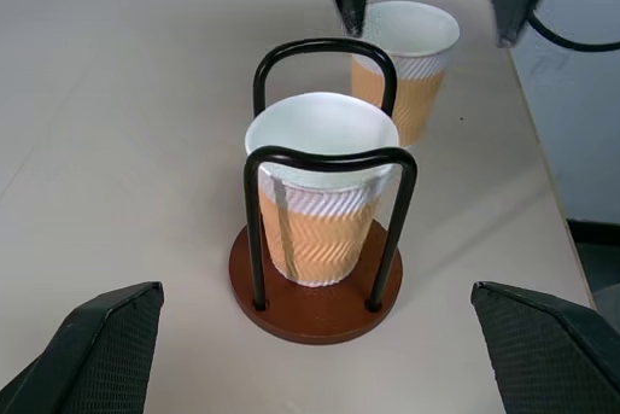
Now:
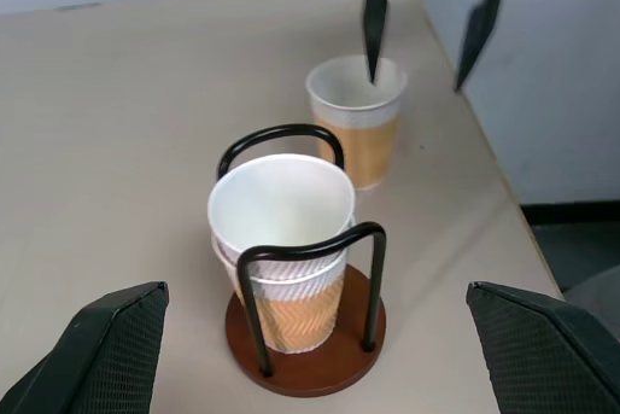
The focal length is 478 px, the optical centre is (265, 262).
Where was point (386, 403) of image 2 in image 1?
[386, 365]
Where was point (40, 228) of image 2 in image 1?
[53, 138]
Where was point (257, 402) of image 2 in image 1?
[249, 342]
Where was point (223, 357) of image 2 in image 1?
[221, 292]
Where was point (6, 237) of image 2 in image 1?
[17, 141]
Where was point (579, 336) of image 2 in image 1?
on the gripper
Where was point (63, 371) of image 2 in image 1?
on the gripper
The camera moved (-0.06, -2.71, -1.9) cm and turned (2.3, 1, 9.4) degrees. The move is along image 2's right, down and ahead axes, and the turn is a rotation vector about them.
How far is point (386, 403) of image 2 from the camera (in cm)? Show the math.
Match in image 1: (386, 365)
Lens distortion: small
Without the rotation = (386, 365) rotated by (-2.3, -1, -9.4) degrees = (395, 364)
Parallax in y = 364 - 403 = -39 px
Pixels from centre = 364 - 262 = 102 px
Depth = (focal length · move down - pixels from centre · move ahead) / parallax = (478 · (-2.71) - 102 · (-1.9)) / (-39) = (-1295.38 - (-193.8)) / (-39) = -1101.58 / (-39) = 28.2 cm
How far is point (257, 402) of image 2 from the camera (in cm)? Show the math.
Match in image 1: (249, 342)
Lens distortion: small
Without the rotation = (249, 342) rotated by (-2.3, -1, -9.4) degrees = (255, 364)
Parallax in y = 364 - 402 = -38 px
Pixels from centre = 364 - 262 = 102 px
Depth = (focal length · move down - pixels from centre · move ahead) / parallax = (478 · (-2.71) - 102 · (-1.9)) / (-38) = (-1295.38 - (-193.8)) / (-38) = -1101.58 / (-38) = 29.0 cm
